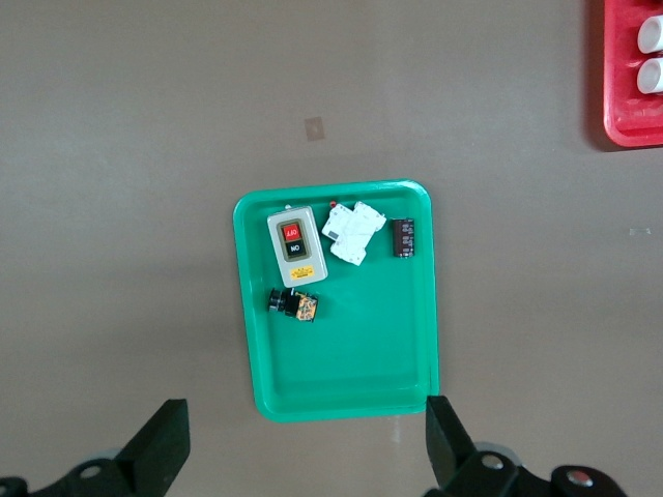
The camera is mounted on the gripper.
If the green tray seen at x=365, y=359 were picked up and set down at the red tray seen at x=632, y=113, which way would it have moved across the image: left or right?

Right

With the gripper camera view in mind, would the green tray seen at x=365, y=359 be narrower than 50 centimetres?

Yes

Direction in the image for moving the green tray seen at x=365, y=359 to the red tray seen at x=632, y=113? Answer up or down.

Up

